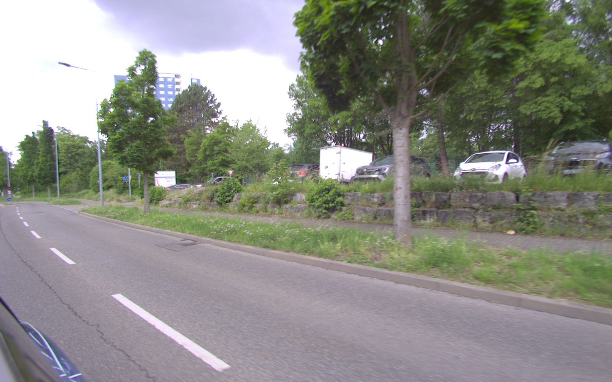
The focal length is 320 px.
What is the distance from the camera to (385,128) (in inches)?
1065

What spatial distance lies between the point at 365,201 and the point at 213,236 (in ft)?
17.8

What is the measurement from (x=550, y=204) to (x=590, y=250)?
3.14 meters

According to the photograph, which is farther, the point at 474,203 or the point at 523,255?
the point at 474,203

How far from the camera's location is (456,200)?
943 cm

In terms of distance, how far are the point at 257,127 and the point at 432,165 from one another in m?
37.2

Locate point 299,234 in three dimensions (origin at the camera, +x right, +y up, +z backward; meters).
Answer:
(-0.04, -1.04, -7.68)

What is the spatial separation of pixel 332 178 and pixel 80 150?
237 ft

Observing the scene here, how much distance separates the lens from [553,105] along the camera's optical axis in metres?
18.2

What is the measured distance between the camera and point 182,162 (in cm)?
5376

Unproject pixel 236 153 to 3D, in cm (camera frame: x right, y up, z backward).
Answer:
(-892, 481, -4347)

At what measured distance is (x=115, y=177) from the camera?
38547 mm

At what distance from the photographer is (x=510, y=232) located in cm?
785

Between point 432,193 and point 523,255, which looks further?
point 432,193

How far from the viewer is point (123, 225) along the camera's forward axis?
49.0 feet

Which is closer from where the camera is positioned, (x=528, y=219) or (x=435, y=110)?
(x=435, y=110)

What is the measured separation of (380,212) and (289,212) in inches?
179

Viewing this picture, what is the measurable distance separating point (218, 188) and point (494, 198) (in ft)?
51.4

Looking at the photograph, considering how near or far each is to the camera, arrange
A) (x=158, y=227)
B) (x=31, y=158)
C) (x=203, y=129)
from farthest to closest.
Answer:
(x=31, y=158) > (x=203, y=129) > (x=158, y=227)

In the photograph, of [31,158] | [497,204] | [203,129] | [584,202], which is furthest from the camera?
[31,158]

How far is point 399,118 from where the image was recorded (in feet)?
20.6

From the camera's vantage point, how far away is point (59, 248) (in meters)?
9.00

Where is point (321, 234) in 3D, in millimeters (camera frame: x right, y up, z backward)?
(484, -1038, -7645)
